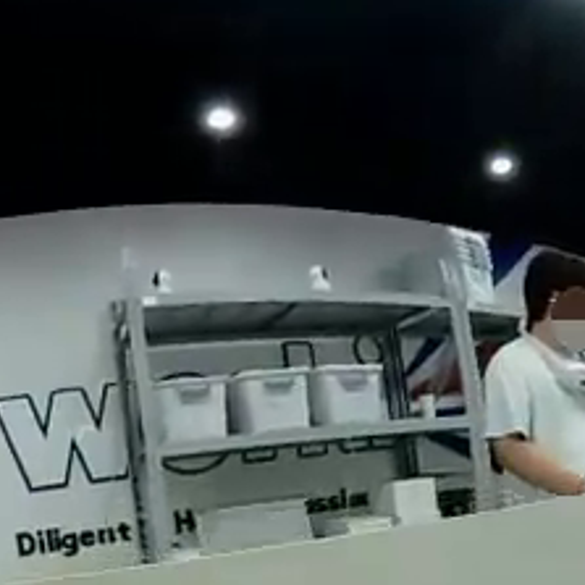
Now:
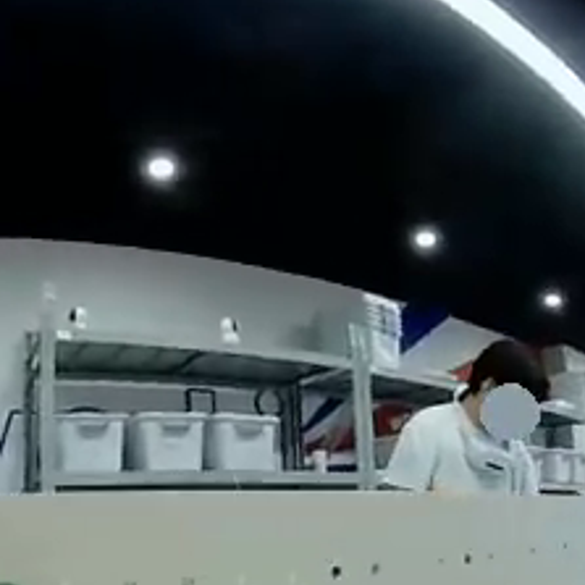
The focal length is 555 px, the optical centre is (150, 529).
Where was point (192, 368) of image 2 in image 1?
[287, 321]
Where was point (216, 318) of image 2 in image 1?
[304, 267]
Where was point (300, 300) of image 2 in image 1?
[387, 240]
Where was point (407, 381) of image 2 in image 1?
[503, 315]
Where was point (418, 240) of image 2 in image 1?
[493, 167]
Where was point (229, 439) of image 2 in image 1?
[334, 391]
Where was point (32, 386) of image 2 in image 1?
[124, 357]
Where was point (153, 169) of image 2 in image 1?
[212, 121]
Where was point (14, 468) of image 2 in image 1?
[116, 443]
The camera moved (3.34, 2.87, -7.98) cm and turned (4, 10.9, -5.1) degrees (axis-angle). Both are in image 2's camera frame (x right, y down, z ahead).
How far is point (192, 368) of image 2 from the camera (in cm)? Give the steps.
In image 1: (287, 321)
Lens distortion: too large to triangulate
Depth ~ 257.0 cm
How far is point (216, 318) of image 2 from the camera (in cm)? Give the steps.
In image 1: (304, 267)
Lens distortion: too large to triangulate
Depth ~ 292.2 cm
